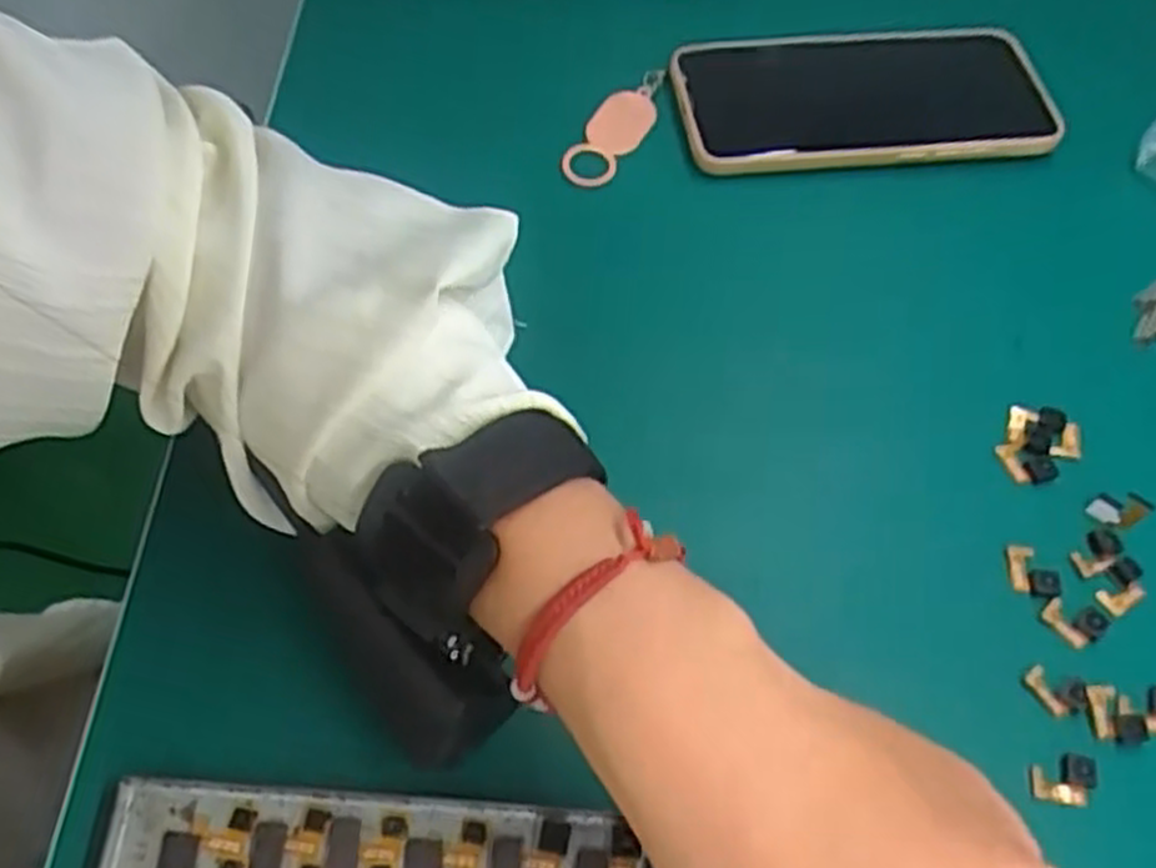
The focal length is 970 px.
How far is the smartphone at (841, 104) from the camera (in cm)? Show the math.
Opposite edges: (676, 111), (1047, 89)
Real size across the view ~ 16.4 cm
Apparent size = sqrt((1047 - 676)**2 + (111 - 89)**2) = 372 px
Depth = focal length * real size / apparent size = 970 * 16.4 / 372 = 42.8 cm
